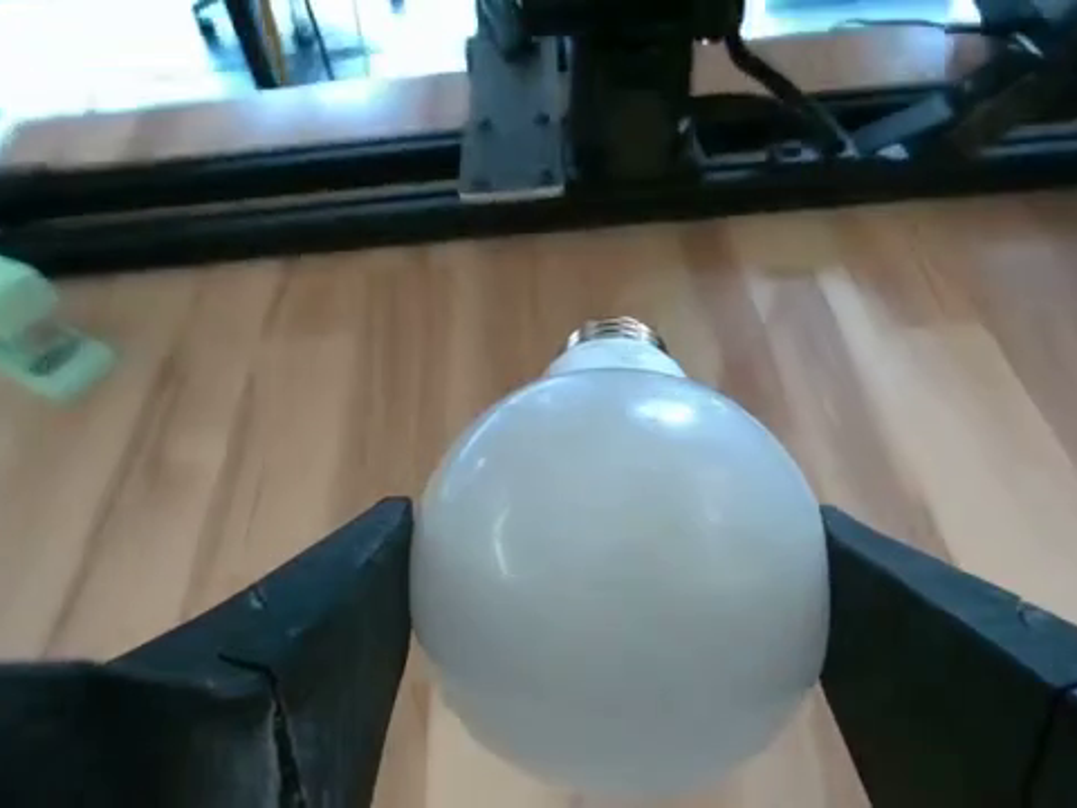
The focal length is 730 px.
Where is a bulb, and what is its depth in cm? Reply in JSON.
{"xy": [620, 571], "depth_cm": 8.4}
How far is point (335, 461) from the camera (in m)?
0.279
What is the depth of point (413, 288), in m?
0.341
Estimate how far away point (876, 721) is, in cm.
8.2
